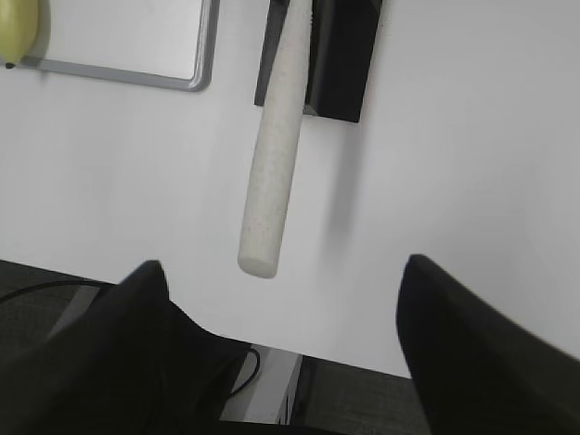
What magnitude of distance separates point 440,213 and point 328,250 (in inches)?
3.43

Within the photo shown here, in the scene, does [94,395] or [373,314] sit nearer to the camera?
[94,395]

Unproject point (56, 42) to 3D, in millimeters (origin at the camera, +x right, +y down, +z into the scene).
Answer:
(-175, -131, 338)

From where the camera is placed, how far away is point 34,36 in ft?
1.085

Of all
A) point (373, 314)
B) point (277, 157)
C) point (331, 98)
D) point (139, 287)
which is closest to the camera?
point (139, 287)

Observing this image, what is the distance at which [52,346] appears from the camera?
0.080 m

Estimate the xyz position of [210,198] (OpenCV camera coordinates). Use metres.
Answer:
(-0.062, -0.014, 0.351)

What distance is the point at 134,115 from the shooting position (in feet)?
1.135

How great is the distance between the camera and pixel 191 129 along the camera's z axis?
0.343 m

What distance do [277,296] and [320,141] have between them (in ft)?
0.411

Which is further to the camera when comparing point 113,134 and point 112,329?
point 113,134

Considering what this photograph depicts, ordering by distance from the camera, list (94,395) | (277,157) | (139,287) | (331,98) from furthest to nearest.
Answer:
(331,98) → (277,157) → (139,287) → (94,395)

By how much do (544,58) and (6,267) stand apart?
129.5 centimetres

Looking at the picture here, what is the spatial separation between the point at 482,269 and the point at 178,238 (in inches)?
9.11

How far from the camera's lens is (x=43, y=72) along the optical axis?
0.348 m

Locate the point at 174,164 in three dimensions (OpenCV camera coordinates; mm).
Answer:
(-89, -41, 350)

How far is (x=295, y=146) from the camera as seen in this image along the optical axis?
19.8 centimetres

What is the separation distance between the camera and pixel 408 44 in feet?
1.038

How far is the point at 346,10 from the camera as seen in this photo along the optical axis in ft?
1.010

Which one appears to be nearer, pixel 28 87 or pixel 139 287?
pixel 139 287

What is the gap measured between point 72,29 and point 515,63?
318 mm

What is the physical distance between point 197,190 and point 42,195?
0.127 metres

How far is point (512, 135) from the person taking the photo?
1.049 ft
